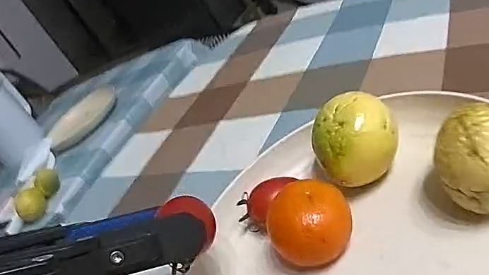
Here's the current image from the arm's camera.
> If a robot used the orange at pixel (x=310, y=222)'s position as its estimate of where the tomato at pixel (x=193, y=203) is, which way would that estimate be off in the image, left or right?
right
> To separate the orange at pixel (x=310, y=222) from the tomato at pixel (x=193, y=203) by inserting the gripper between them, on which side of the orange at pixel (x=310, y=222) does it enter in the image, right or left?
left
